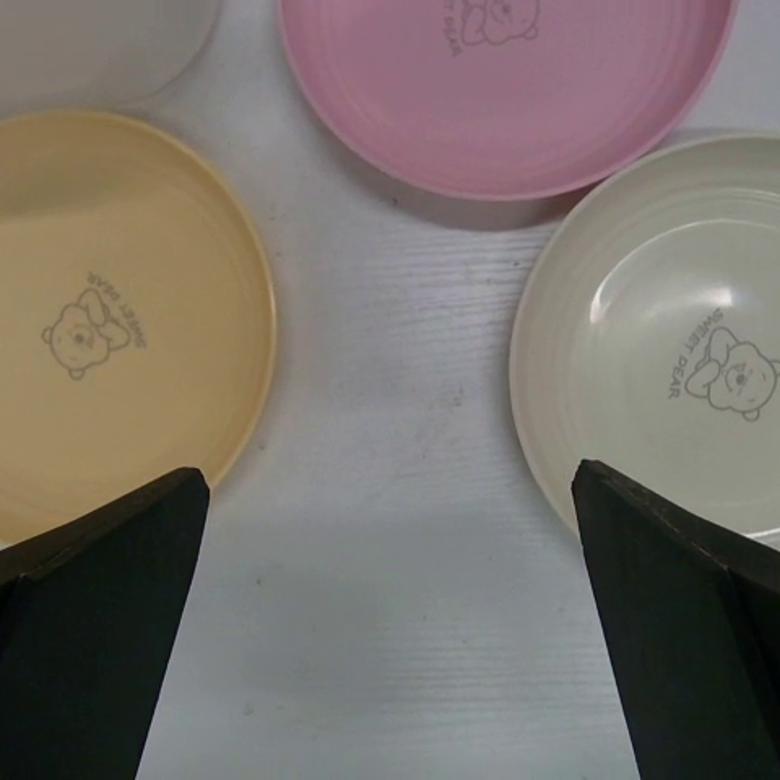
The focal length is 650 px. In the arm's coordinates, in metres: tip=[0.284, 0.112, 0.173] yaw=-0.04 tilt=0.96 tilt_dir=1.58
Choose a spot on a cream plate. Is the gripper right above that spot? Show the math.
Cream plate: at (717, 359)
Where the gripper would land: (427, 462)
Error right in the image ≈ 0.131 m
Error up in the image ≈ 0.044 m
Image right, in the arm's axes = (cos(yaw), sin(yaw)) = (cos(-0.04), sin(-0.04)) = (0.999, -0.040)
Image up, in the arm's axes = (-sin(yaw), cos(yaw)) = (0.040, 0.999)
Move = error right * image right + error up * image up = 0.131 * (0.999, -0.040) + 0.044 * (0.040, 0.999) = (0.133, 0.039) m
Target = tip + move = (0.284, 0.112) + (0.133, 0.039) = (0.417, 0.151) m
Distance to move = sqrt(0.133^2 + 0.039^2) = 0.139 m
Lined up (within 0.02 m)? 0.139 >= 0.02, so no
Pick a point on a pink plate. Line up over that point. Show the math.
Pink plate: at (506, 83)
Where the gripper would land: (427, 462)
Error right in the image ≈ 0.040 m
Error up in the image ≈ 0.174 m
Image right, in the arm's axes = (cos(yaw), sin(yaw)) = (cos(-0.04), sin(-0.04)) = (0.999, -0.040)
Image up, in the arm's axes = (-sin(yaw), cos(yaw)) = (0.040, 0.999)
Move = error right * image right + error up * image up = 0.040 * (0.999, -0.040) + 0.174 * (0.040, 0.999) = (0.047, 0.172) m
Target = tip + move = (0.284, 0.112) + (0.047, 0.172) = (0.331, 0.284) m
Distance to move = sqrt(0.047^2 + 0.172^2) = 0.178 m
Lined up before moving (within 0.02 m)? 0.178 >= 0.02, so no
